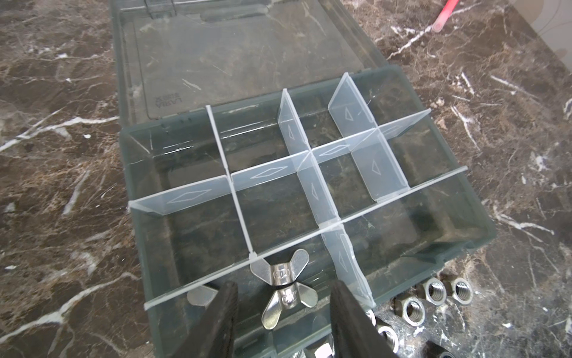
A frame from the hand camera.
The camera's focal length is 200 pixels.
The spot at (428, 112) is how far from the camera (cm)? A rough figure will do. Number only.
21

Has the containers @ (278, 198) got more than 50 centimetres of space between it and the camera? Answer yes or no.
No

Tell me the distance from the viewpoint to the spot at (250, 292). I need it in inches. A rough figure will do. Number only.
7

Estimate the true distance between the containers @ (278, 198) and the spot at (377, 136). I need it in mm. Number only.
114

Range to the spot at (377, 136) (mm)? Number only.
195

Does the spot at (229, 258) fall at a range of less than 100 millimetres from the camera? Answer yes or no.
No

